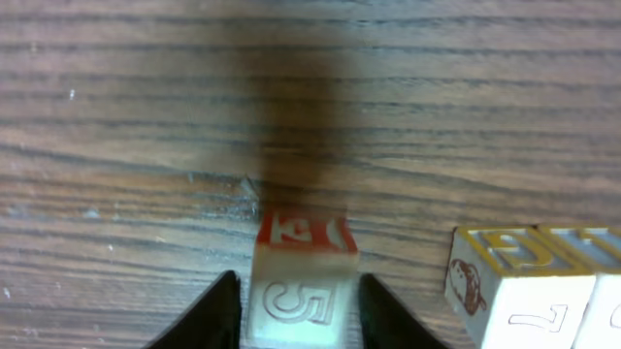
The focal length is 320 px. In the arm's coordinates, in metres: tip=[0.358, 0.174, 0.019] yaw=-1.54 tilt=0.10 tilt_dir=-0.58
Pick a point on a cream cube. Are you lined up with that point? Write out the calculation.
Cream cube: pixel (518, 282)
Where the gripper would land: (306, 288)
Error right in the picture: about 0.062 m
Error up in the picture: about 0.004 m
Picture right, in the arm's axes = (cos(yaw), sin(yaw)) = (cos(-1.54), sin(-1.54)) = (0.031, -1.000)
Picture up, in the arm's axes = (-sin(yaw), cos(yaw)) = (1.000, 0.031)
Move = error right * picture right + error up * picture up = 0.062 * (0.031, -1.000) + 0.004 * (1.000, 0.031) = (0.006, -0.062) m
New position = tip + move = (0.358, 0.174) + (0.006, -0.062) = (0.364, 0.112) m
Length of the move = sqrt(0.006^2 + (-0.062)^2) = 0.062 m
Lined up (within 0.02 m)? 0.062 >= 0.02, so no
